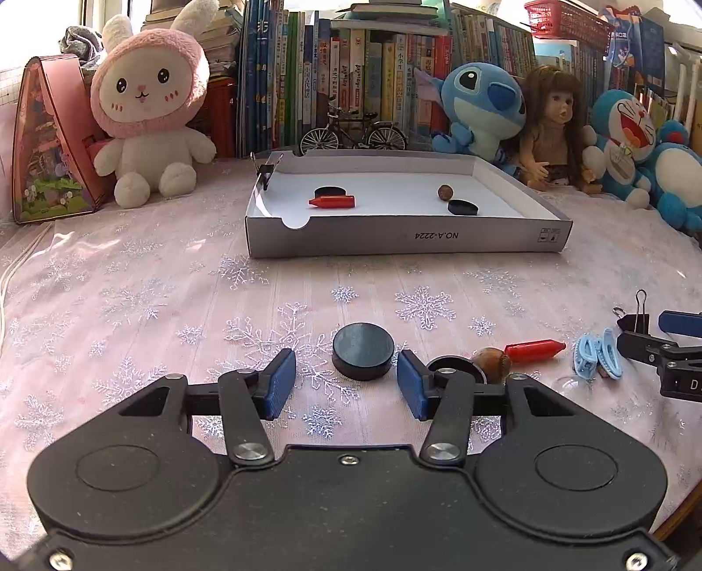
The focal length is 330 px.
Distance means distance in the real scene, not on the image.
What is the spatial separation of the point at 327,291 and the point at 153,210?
0.805ft

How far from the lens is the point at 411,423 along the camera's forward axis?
14.2 cm

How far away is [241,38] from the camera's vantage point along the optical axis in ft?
1.283

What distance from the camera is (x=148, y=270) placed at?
23.2cm

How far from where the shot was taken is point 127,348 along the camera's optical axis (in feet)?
0.540

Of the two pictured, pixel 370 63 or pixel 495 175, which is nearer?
pixel 495 175

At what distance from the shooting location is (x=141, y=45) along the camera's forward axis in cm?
25.6

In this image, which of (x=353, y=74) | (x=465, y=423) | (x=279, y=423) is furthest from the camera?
(x=353, y=74)

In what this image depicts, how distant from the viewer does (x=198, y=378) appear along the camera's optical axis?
15.6 centimetres

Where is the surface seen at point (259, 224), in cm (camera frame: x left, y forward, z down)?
(6.5, 23.1, -3.8)

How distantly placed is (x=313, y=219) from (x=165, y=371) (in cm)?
14.3

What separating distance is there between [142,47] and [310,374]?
40.5cm

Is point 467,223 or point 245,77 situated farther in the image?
point 245,77

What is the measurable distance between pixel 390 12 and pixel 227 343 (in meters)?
0.541

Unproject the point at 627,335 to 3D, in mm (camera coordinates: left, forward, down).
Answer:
(-205, 173, 43)

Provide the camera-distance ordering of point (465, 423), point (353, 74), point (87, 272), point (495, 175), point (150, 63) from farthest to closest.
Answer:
1. point (353, 74)
2. point (495, 175)
3. point (150, 63)
4. point (87, 272)
5. point (465, 423)

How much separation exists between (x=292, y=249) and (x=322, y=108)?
37.1 cm

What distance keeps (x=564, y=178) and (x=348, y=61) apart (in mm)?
432

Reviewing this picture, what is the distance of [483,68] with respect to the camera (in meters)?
0.390

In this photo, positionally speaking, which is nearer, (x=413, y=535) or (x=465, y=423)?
(x=413, y=535)

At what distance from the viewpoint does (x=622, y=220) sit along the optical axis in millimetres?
377

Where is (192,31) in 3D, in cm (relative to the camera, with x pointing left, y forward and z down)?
(21.0, 31.0, -32.9)

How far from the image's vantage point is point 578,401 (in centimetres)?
14.3
